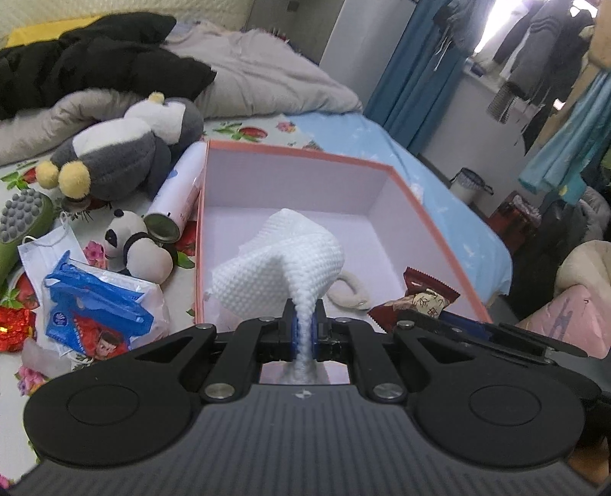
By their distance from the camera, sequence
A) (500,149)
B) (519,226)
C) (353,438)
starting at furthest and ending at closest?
(500,149) → (519,226) → (353,438)

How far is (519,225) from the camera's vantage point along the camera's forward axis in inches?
51.64

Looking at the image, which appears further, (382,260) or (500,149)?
(500,149)

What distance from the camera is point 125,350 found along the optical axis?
0.233 metres

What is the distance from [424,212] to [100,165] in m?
0.455

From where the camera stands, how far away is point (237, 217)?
438 mm

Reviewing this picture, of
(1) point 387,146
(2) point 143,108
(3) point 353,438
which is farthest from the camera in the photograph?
(1) point 387,146

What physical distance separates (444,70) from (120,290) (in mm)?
2346

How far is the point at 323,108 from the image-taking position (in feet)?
2.755

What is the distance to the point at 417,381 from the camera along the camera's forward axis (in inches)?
2.76

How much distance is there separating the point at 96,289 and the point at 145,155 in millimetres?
224

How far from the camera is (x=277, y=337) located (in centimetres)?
9.9

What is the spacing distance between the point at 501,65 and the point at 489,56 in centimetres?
9.5

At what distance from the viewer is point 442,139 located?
210.3 cm

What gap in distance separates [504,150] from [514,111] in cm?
32.1

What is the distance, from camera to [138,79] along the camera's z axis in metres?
0.427

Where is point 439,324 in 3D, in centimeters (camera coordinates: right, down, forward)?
(8.6, 5.5, 16.4)

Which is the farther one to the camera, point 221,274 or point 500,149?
point 500,149

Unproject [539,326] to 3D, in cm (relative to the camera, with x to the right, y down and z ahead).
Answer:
(105.8, 39.1, 92.1)

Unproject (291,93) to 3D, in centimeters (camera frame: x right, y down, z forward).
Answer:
(-4.0, -42.8, 75.8)

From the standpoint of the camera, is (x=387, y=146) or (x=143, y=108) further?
(x=387, y=146)

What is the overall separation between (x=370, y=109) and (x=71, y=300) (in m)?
2.585

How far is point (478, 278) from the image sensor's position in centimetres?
52.4
